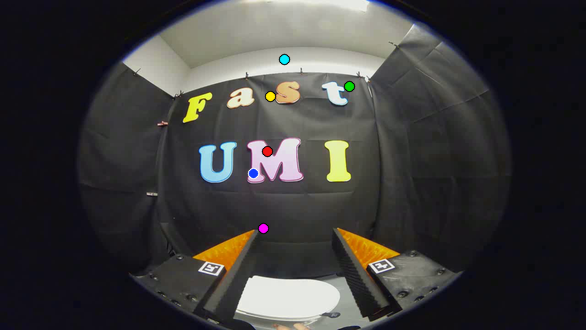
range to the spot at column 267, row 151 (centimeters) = 99
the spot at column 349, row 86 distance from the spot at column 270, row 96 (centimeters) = 76
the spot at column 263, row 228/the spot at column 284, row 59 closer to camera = spot at column 263, row 228
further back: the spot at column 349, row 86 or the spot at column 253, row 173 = spot at column 349, row 86
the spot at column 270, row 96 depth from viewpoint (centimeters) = 112
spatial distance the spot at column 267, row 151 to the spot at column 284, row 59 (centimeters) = 135
